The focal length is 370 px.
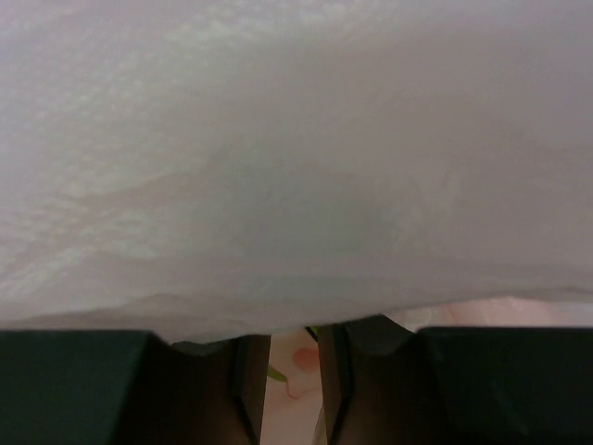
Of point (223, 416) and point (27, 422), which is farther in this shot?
point (223, 416)

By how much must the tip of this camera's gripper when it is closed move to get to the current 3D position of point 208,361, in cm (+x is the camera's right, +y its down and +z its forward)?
(-1.0, -0.4, -10.7)

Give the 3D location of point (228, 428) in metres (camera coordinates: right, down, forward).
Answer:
(-0.011, 0.036, 0.063)

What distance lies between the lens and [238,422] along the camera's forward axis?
0.067 meters

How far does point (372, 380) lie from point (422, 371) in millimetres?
12

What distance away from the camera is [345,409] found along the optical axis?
0.191 feet

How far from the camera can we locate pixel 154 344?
35 millimetres

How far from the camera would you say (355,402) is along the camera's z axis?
0.055 metres

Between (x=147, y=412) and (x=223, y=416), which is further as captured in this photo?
(x=223, y=416)

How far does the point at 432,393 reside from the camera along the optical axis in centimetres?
3.1

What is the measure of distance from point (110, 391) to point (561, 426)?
36 millimetres

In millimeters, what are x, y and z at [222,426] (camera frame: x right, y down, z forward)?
(-12, 34, 60)

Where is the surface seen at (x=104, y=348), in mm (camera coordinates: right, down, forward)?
(-18, 12, 34)

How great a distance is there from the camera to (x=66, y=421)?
0.029 metres

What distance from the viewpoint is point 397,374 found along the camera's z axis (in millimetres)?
33

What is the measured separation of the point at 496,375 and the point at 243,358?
0.040 metres

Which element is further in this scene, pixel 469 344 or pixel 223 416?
pixel 223 416

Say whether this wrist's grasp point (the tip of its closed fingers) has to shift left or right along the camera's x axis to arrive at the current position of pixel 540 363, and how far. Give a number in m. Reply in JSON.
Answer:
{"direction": "right", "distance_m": 0.021}

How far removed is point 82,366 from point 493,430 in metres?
0.035

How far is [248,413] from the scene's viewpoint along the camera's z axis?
69mm

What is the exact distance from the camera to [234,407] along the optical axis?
0.062m

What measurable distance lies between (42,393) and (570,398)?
0.044 m

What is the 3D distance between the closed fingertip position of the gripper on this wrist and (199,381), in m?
0.103
